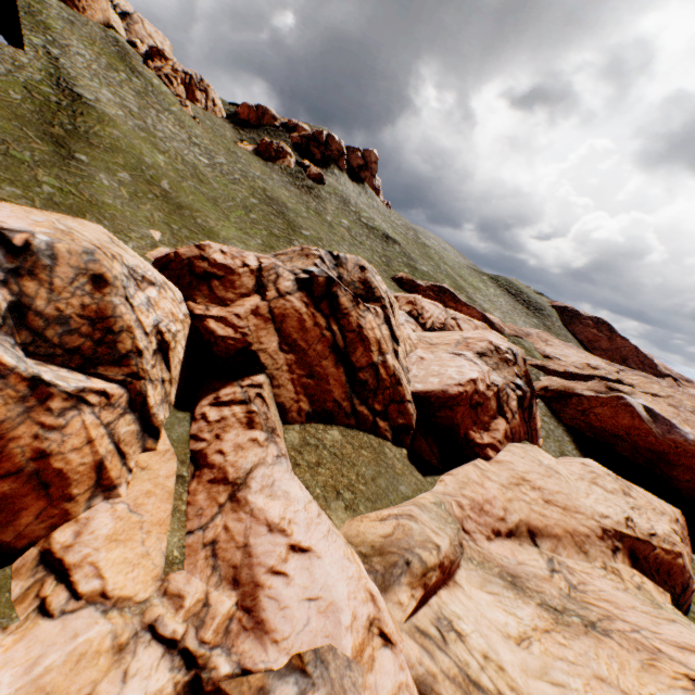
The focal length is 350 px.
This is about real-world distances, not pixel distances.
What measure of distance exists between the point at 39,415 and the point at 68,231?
21.5ft

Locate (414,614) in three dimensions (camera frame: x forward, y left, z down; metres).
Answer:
(11.60, -2.23, 8.90)

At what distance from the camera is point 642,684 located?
11.5 m

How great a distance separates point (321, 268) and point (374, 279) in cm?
475

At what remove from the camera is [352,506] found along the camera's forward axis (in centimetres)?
1557

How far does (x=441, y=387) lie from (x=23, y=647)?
792 inches

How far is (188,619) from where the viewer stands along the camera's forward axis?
30.9 ft

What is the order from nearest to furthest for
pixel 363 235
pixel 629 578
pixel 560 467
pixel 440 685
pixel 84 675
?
pixel 84 675 < pixel 440 685 < pixel 629 578 < pixel 560 467 < pixel 363 235

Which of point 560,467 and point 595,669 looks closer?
point 595,669

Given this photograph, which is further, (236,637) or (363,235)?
(363,235)

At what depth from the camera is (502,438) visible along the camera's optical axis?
77.4 feet

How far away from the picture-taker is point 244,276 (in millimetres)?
19031

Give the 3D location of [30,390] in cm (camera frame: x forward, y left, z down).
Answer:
(897, 817, 111)

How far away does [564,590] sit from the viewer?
604 inches

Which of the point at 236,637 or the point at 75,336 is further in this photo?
the point at 75,336

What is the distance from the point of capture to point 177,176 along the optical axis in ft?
107

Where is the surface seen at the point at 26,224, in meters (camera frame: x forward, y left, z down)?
(10.88, 10.05, -3.86)

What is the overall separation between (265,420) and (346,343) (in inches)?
272

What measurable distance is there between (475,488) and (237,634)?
1424cm

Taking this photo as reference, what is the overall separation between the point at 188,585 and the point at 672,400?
53.0m

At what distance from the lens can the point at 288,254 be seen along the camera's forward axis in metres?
22.6

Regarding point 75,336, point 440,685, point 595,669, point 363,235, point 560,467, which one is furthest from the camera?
point 363,235

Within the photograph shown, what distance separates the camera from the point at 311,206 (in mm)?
50219
